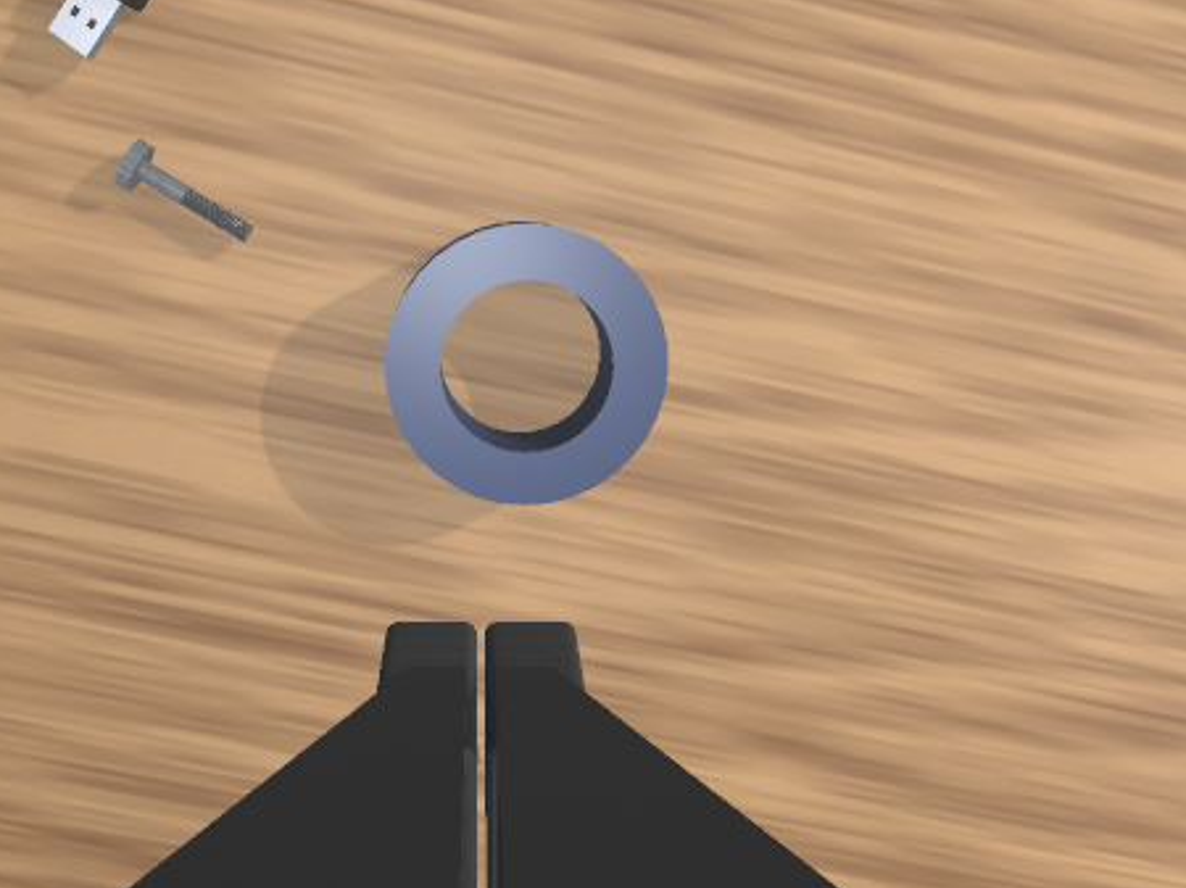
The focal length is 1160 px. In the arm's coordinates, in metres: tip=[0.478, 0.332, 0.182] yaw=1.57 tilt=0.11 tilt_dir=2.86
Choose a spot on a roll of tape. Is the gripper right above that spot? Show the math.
Roll of tape: pixel (554, 446)
Going straight down, the gripper lands at: (462, 455)
Offset right in the picture ≈ 0.017 m
Offset up in the picture ≈ 0.001 m
Picture right, in the arm's axes = (cos(yaw), sin(yaw)) = (cos(1.57), sin(1.57)) = (0.001, 1.000)
Picture up, in the arm's axes = (-sin(yaw), cos(yaw)) = (-1.000, 0.001)
Move = offset right · picture right + offset up · picture up = 0.017 · (0.001, 1.000) + 0.001 · (-1.000, 0.001) = (-0.001, 0.017) m
Target = tip + move = (0.478, 0.332) + (-0.001, 0.017) = (0.477, 0.349) m
Distance to move = √((-0.001)² + 0.017²) = 0.017 m
Lined up (within 0.02 m)? 0.017 < 0.02, so yes
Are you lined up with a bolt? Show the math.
Bolt: pixel (172, 188)
Going straight down, the gripper lands at: (462, 455)
Offset right in the picture ≈ -0.054 m
Offset up in the picture ≈ 0.049 m
Picture right, in the arm's axes = (cos(yaw), sin(yaw)) = (cos(1.57), sin(1.57)) = (0.001, 1.000)
Picture up, in the arm's axes = (-sin(yaw), cos(yaw)) = (-1.000, 0.001)
Move = offset right · picture right + offset up · picture up = -0.054 · (0.001, 1.000) + 0.049 · (-1.000, 0.001) = (-0.049, -0.054) m
Target = tip + move = (0.478, 0.332) + (-0.049, -0.054) = (0.429, 0.278) m
Distance to move = √((-0.049)² + (-0.054)²) = 0.073 m
Lined up (within 0.02 m)? 0.073 ≥ 0.02, so no
